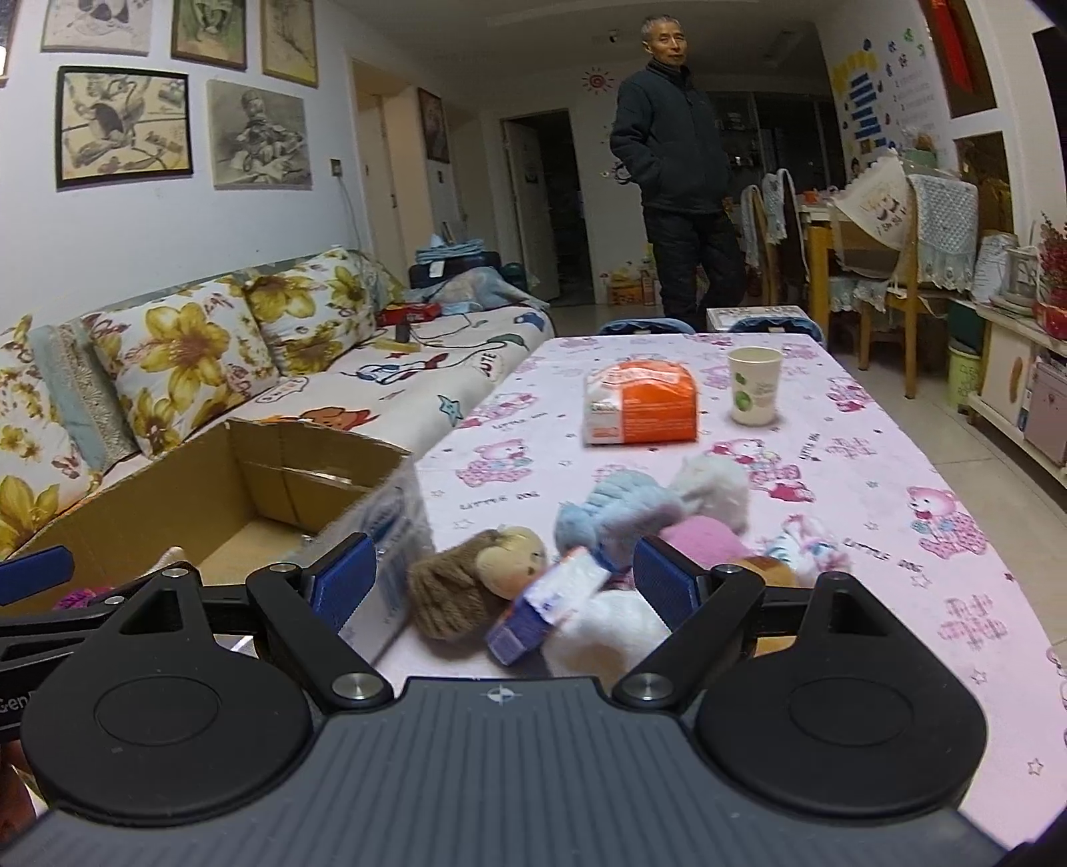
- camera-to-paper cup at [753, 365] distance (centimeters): 46.6
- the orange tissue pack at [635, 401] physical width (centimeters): 11.4
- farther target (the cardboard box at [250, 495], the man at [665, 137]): man
